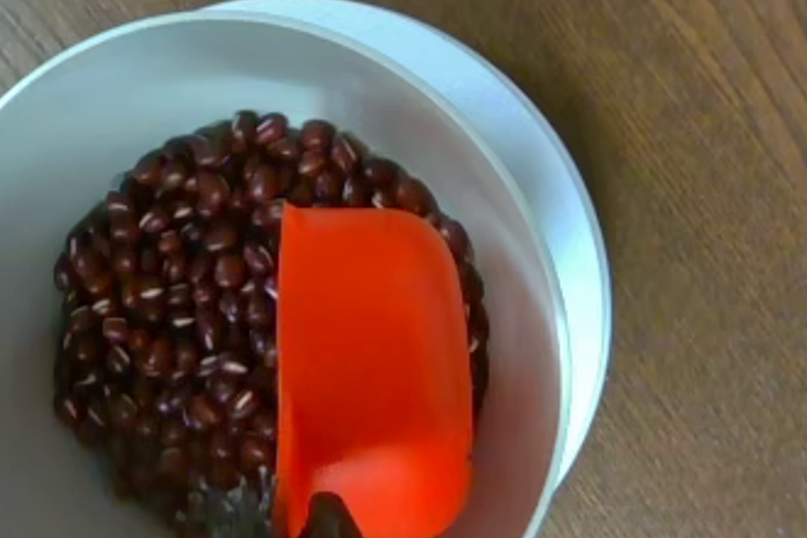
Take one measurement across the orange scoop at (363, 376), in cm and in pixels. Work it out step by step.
Real size ≈ 2.6 cm
Endpoints: (280, 376), (468, 376)
Size in the image = 468 − 280 = 188 px
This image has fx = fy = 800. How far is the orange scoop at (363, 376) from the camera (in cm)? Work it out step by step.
Depth = focal length × real size / size in the image = 800 × 2.6 / 188 = 11.1 cm
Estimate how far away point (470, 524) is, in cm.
13.7
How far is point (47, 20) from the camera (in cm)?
23.4
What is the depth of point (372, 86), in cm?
14.5
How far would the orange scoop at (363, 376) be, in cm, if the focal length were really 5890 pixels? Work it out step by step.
Depth = focal length × real size / size in the image = 5890 × 2.6 / 188 = 81.5 cm
